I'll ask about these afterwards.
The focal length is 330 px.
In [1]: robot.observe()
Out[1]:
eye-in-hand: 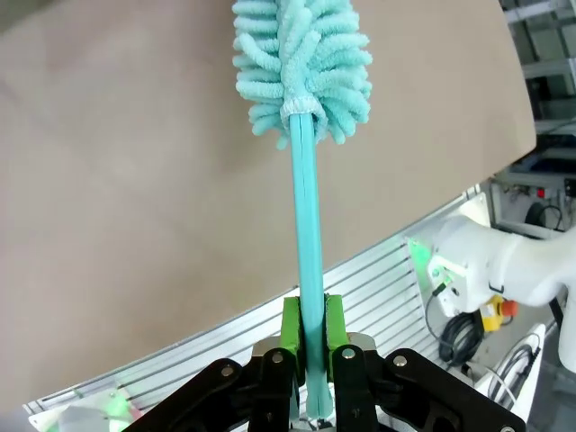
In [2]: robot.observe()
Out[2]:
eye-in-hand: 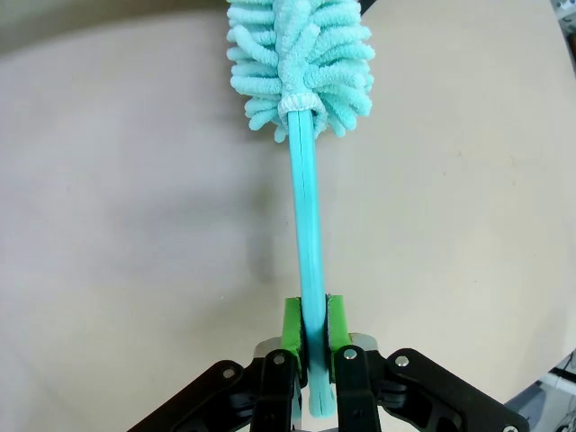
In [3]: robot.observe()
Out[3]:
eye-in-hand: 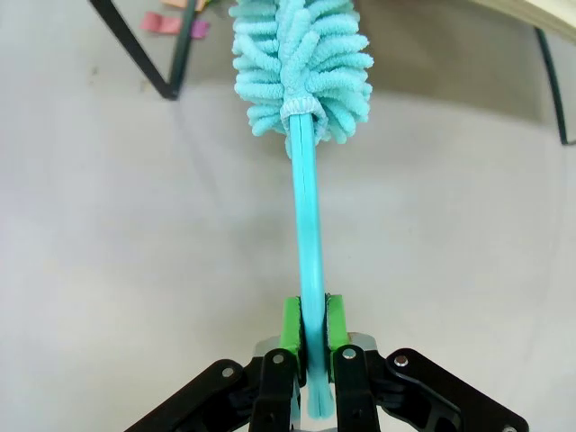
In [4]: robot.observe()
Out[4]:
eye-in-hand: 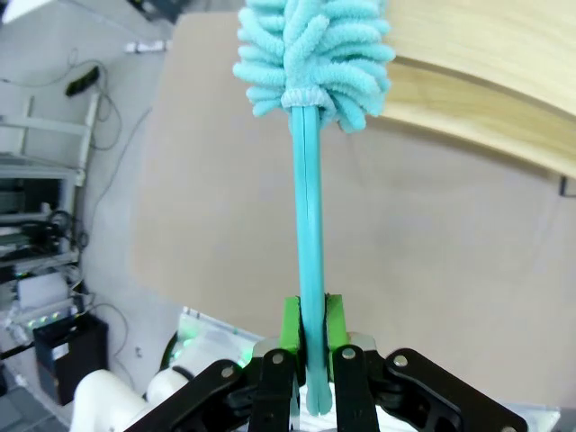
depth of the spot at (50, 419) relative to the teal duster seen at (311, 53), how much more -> The additional distance from the camera to the spot at (50, 419), beyond the teal duster seen at (311, 53), is 192.8 cm.
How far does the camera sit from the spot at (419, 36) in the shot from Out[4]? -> From the lens, the spot at (419, 36) in the shot from Out[4] is about 16.9 cm away.
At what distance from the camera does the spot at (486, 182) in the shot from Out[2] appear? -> From where the picture was taken, the spot at (486, 182) in the shot from Out[2] is about 26.1 cm away.
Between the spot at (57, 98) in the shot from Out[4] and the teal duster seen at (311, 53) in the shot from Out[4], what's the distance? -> Straight-line distance, the spot at (57, 98) in the shot from Out[4] to the teal duster seen at (311, 53) in the shot from Out[4]: 259.1 cm.
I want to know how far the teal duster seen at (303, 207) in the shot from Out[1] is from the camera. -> The depth of the teal duster seen at (303, 207) in the shot from Out[1] is 12.4 cm.
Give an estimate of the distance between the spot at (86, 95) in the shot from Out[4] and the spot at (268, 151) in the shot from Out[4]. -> Between the spot at (86, 95) in the shot from Out[4] and the spot at (268, 151) in the shot from Out[4], the distance is 193.2 cm.
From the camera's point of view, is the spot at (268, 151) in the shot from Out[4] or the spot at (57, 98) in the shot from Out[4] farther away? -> For the spot at (57, 98) in the shot from Out[4] versus the spot at (268, 151) in the shot from Out[4], the deeper object is the spot at (57, 98) in the shot from Out[4].
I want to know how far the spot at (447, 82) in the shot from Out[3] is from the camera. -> Looking through the camera, the spot at (447, 82) in the shot from Out[3] is about 25.7 cm away.
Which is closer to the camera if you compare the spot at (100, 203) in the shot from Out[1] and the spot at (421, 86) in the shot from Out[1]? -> In the depth comparison of the spot at (100, 203) in the shot from Out[1] and the spot at (421, 86) in the shot from Out[1], the closer one is the spot at (100, 203) in the shot from Out[1].
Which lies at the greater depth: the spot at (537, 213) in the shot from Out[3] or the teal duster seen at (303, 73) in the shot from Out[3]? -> Between the teal duster seen at (303, 73) in the shot from Out[3] and the spot at (537, 213) in the shot from Out[3], the one that lies farther from the camera is the spot at (537, 213) in the shot from Out[3].
